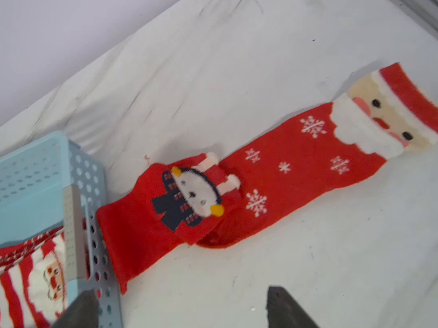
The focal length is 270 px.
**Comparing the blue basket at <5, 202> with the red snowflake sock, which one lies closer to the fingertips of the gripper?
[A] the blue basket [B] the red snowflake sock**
B

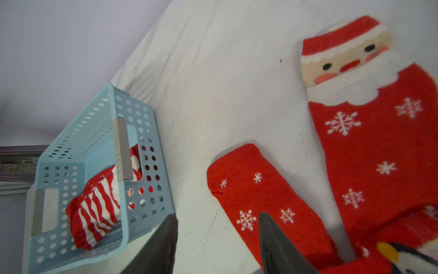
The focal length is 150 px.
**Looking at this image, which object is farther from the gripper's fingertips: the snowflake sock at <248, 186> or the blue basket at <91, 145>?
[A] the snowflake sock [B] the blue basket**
B

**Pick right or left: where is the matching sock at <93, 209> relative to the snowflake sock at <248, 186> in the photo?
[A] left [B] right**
A

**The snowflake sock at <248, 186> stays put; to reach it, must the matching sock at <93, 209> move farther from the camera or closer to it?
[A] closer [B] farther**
A

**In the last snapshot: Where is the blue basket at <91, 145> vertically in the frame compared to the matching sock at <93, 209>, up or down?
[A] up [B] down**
A

